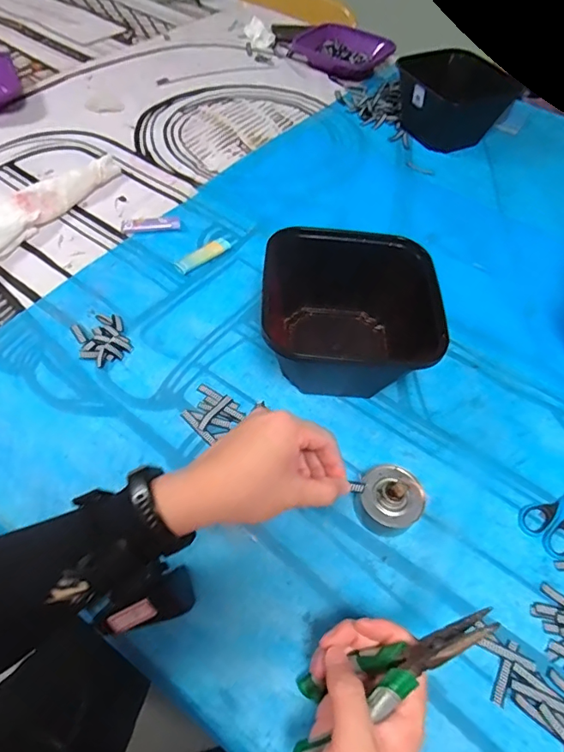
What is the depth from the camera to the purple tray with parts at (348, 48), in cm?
108.0
